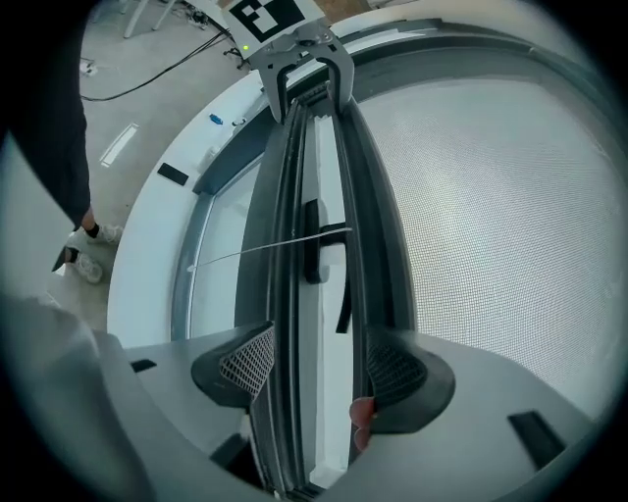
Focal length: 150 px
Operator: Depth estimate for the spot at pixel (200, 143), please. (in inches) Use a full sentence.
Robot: The range from the camera to the spot at pixel (200, 143) is 24.4 in.
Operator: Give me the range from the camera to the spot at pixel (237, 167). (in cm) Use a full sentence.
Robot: From where the picture was taken, the spot at pixel (237, 167) is about 53.7 cm away.
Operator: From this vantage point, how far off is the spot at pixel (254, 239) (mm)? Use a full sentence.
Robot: In camera coordinates, the spot at pixel (254, 239) has a depth of 199 mm.
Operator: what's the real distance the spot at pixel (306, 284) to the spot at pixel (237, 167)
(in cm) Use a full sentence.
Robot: The distance of the spot at pixel (306, 284) from the spot at pixel (237, 167) is about 63.1 cm.
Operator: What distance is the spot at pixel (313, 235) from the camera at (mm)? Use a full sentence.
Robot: The z-distance from the camera to the spot at pixel (313, 235) is 183 mm.
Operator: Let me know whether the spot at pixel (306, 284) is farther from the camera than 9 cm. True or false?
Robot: True
